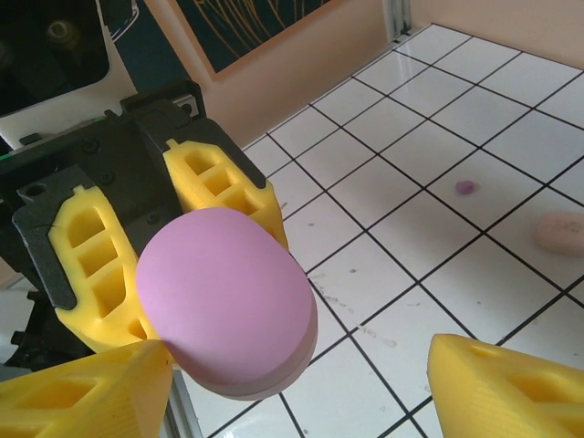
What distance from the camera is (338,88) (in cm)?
69.0

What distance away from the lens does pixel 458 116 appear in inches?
21.49

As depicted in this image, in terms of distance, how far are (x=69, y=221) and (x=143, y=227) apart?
47mm

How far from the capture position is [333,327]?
16.54 inches

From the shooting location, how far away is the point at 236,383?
84mm

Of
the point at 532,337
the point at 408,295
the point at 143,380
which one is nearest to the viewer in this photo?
the point at 143,380

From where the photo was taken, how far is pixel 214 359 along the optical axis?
0.08 metres

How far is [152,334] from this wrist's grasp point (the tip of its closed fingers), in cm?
4.0

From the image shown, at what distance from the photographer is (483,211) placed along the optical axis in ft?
1.45

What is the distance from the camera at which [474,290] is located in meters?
0.39

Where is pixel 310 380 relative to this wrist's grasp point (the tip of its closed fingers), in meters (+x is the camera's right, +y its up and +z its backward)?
(0.019, -0.138, -0.301)

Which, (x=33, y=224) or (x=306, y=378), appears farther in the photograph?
(x=306, y=378)

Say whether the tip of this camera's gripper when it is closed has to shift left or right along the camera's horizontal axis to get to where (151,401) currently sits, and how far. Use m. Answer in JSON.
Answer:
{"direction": "left", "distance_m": 0.034}

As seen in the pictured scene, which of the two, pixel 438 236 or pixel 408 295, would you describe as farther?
pixel 438 236

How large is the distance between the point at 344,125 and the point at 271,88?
0.623 feet

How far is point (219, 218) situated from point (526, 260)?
1.311 feet

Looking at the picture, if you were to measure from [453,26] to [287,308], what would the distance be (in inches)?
30.25

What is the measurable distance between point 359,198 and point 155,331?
1.477ft

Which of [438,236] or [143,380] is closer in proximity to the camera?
[143,380]

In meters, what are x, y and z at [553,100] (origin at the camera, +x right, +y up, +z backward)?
(0.369, 0.172, -0.503)

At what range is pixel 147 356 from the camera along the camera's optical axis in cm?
8.1

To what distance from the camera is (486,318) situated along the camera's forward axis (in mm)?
371

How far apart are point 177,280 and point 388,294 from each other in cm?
36.3

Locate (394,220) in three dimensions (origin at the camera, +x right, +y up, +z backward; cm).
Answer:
(13.6, 0.3, -47.7)

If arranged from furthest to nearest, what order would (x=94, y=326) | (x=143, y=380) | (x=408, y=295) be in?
(x=408, y=295) → (x=94, y=326) → (x=143, y=380)

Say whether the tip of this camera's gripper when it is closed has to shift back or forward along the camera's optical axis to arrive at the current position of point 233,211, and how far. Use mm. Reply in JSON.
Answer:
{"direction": "forward", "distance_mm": 17}

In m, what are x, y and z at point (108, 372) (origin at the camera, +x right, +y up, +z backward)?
(-0.037, -0.030, -0.072)
